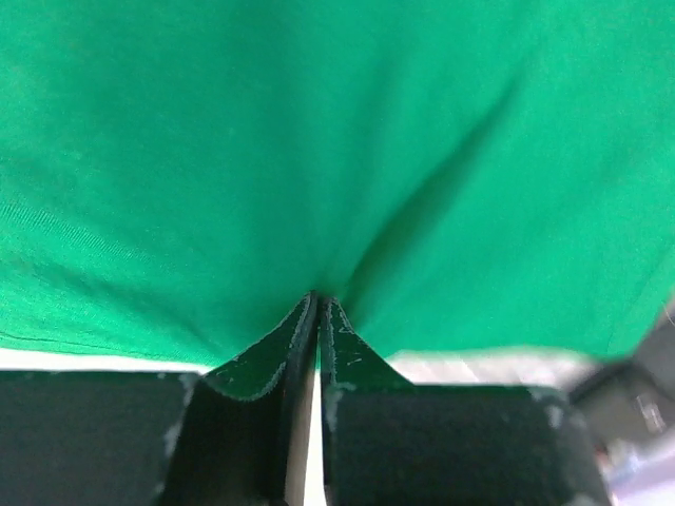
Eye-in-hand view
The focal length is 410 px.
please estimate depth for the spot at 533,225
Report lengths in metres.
~0.165 meters

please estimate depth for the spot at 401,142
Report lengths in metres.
~0.134 meters

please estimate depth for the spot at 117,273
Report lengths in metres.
~0.133 meters

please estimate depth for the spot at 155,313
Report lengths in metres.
~0.144 meters

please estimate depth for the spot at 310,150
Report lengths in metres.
~0.127 meters

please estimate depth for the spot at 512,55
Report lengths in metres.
~0.124 meters

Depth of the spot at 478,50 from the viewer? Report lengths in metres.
~0.121 meters

